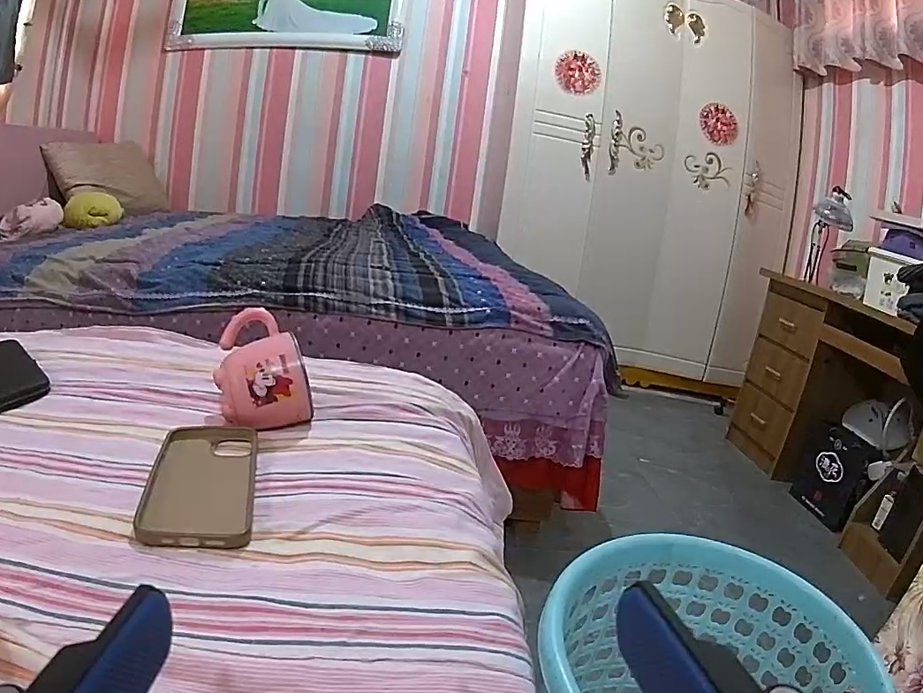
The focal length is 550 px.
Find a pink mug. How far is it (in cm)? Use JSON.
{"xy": [259, 378], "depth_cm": 42.9}
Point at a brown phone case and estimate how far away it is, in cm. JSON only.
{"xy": [195, 502], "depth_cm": 34.4}
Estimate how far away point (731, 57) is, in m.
1.820
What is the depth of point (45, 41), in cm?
183.0
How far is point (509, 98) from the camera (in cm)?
251.6
